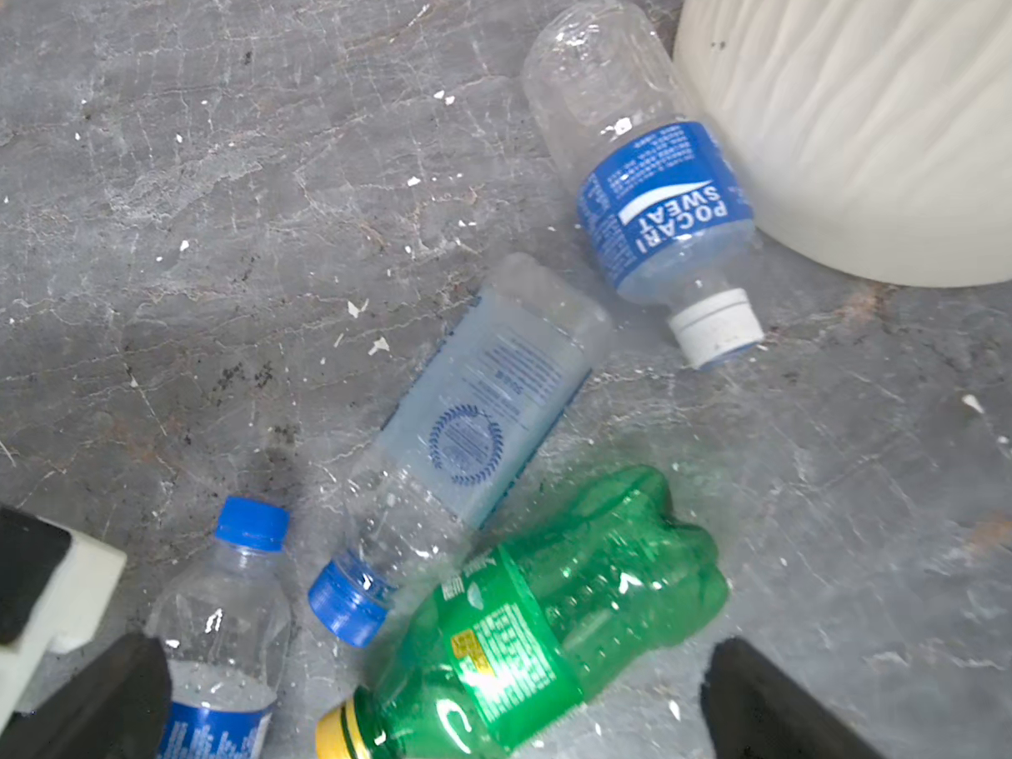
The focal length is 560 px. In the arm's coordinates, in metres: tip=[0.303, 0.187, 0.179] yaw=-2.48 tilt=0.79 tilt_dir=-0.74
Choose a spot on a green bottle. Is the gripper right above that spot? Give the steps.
Green bottle: pixel (553, 621)
Spot straight below the gripper: (481, 593)
Offset right in the image ≈ 0.025 m
Offset up in the image ≈ -0.008 m
Image right, in the arm's axes = (cos(yaw), sin(yaw)) = (cos(-2.48), sin(-2.48)) = (-0.789, -0.614)
Image up, in the arm's axes = (-sin(yaw), cos(yaw)) = (0.614, -0.789)
Move = offset right × image right + offset up × image up = 0.025 × (-0.789, -0.614) + (-0.008) × (0.614, -0.789) = (-0.025, -0.009) m
Target = tip + move = (0.303, 0.187) + (-0.025, -0.009) = (0.278, 0.178) m
Distance to move = √((-0.025)² + (-0.009)²) = 0.027 m
Lined up (within 0.02 m)? 0.027 ≥ 0.02, so no
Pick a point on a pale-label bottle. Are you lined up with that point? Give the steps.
Pale-label bottle: pixel (475, 430)
Spot straight below the gripper: (481, 593)
Offset right in the image ≈ 0.000 m
Offset up in the image ≈ 0.055 m
Image right, in the arm's axes = (cos(yaw), sin(yaw)) = (cos(-2.48), sin(-2.48)) = (-0.789, -0.614)
Image up, in the arm's axes = (-sin(yaw), cos(yaw)) = (0.614, -0.789)
Move = offset right × image right + offset up × image up = 0.000 × (-0.789, -0.614) + 0.055 × (0.614, -0.789) = (0.034, -0.043) m
Target = tip + move = (0.303, 0.187) + (0.034, -0.043) = (0.337, 0.144) m
Distance to move = √(0.034² + (-0.043)²) = 0.055 m
Lined up (within 0.02 m)? 0.055 ≥ 0.02, so no
